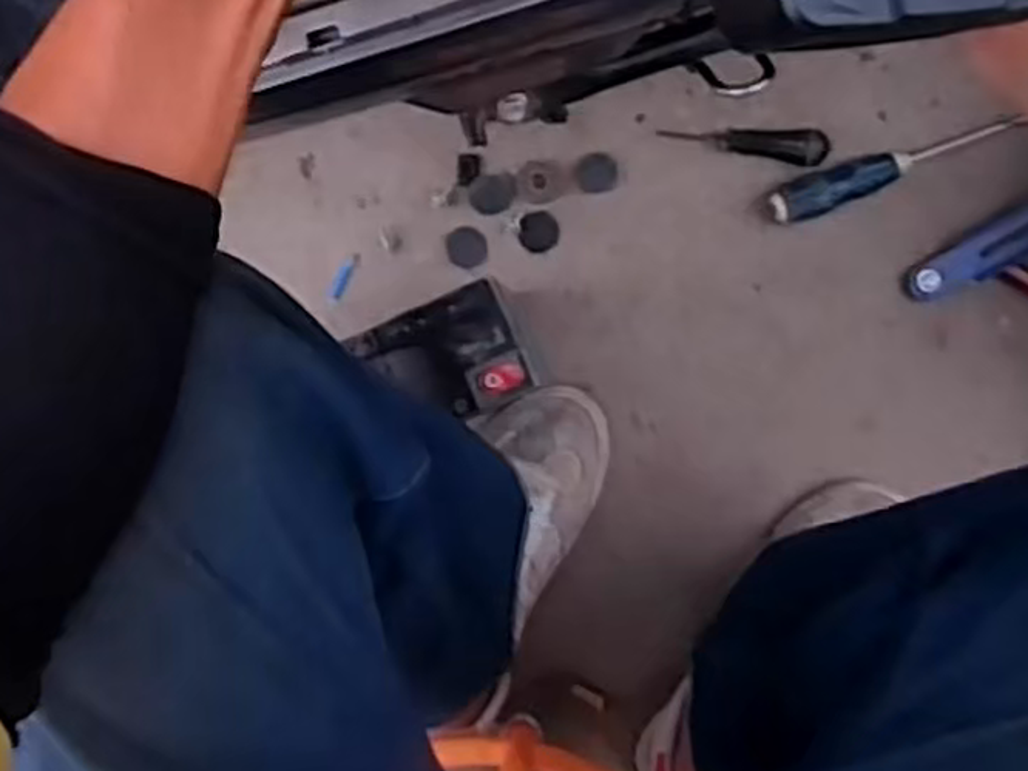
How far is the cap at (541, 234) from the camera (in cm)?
79.1
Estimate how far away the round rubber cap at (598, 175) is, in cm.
77.9
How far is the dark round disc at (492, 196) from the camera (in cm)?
79.5
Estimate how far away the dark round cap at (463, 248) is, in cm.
79.5
